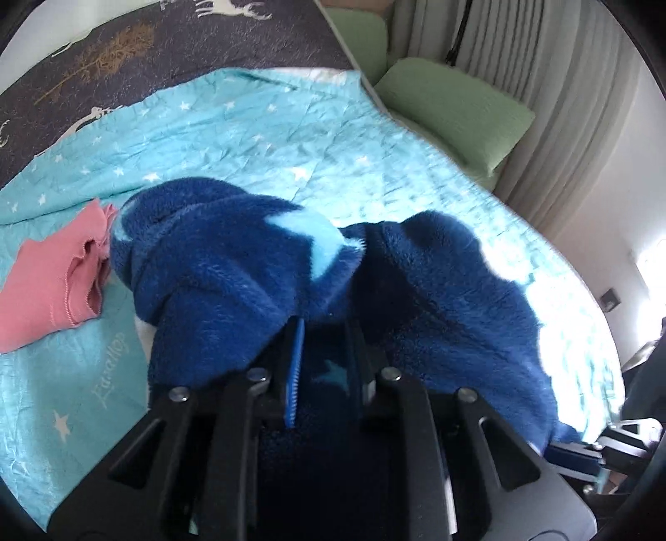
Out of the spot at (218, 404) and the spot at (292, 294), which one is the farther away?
spot at (292, 294)
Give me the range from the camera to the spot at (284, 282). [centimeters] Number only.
11.1
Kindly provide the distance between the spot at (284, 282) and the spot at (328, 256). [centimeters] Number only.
2.4
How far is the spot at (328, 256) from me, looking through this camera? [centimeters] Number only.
11.9
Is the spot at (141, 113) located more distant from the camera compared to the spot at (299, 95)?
Nope
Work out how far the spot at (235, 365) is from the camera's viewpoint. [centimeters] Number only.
8.4
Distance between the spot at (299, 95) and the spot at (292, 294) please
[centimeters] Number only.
57.9
